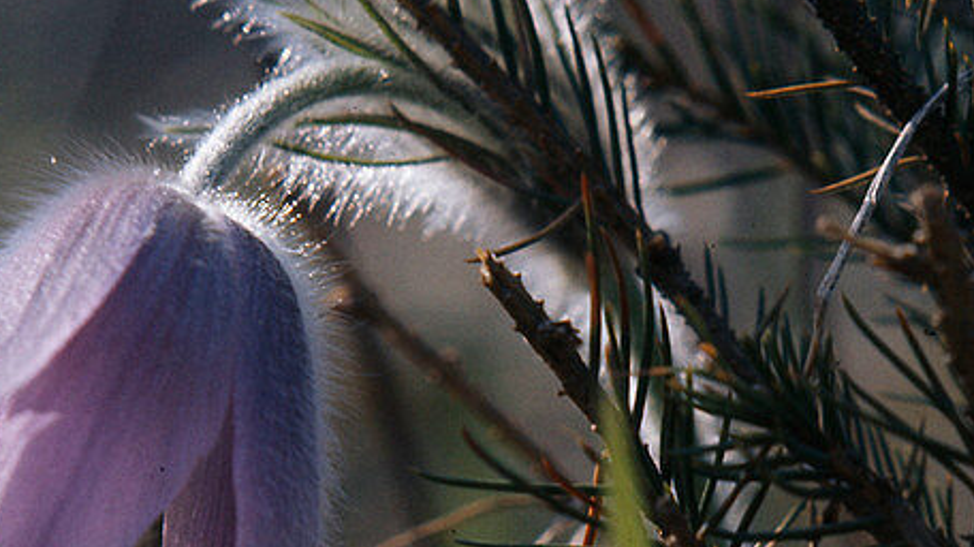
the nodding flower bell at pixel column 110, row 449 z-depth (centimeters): 20
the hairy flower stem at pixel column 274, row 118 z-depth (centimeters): 22
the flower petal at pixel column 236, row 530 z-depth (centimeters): 21
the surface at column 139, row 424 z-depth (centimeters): 20
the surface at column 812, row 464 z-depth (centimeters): 20
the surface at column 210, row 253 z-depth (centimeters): 21
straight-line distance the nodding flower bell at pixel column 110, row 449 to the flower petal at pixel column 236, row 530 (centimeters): 1
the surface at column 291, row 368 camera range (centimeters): 21
